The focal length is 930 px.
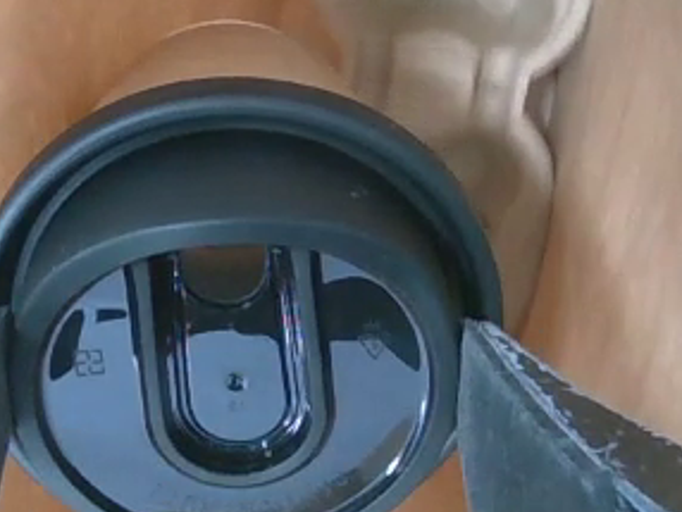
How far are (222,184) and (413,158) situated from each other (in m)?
0.030

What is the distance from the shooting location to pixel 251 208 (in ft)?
0.413

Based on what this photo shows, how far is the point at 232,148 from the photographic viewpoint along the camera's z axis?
135mm

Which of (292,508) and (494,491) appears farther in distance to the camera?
(292,508)

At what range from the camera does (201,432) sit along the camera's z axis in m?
0.145

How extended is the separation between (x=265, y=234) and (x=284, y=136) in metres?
0.020

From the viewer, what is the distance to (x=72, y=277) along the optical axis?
128 mm

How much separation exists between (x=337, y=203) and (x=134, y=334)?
36 mm

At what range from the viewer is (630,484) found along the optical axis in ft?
0.283

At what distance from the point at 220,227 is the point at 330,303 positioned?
2.2cm

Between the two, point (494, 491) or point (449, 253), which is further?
point (449, 253)

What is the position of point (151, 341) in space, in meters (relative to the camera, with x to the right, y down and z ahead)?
(-0.028, 0.013, 0.138)

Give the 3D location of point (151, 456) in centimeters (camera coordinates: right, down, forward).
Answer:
(-2.9, 3.1, 14.4)

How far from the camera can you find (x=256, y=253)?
5.42 inches

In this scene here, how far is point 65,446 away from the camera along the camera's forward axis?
0.466 feet

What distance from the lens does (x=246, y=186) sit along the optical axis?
129 millimetres

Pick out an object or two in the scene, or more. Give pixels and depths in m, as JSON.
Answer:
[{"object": "takeout coffee", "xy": [227, 377], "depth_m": 0.143}]
